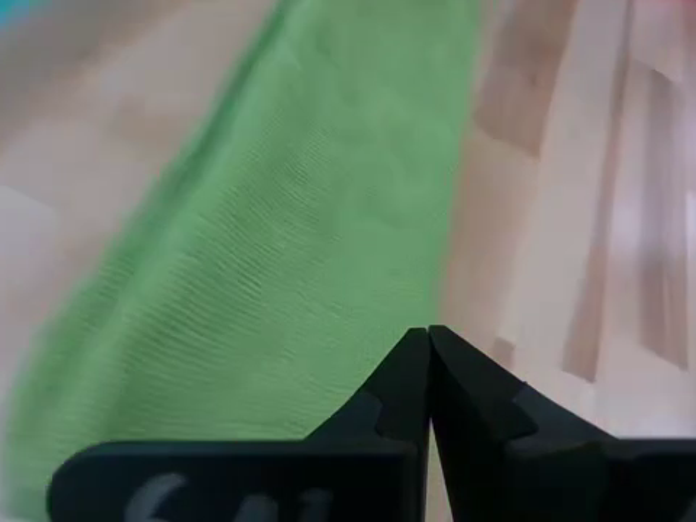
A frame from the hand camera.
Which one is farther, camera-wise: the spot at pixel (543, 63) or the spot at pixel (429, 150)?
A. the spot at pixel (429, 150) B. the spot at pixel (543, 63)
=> B.
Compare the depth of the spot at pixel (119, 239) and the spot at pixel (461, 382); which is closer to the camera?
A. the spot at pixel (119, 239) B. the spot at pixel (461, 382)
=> B.
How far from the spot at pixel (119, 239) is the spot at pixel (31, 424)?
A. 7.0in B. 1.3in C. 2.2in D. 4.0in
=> C.
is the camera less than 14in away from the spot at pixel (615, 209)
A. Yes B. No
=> A.
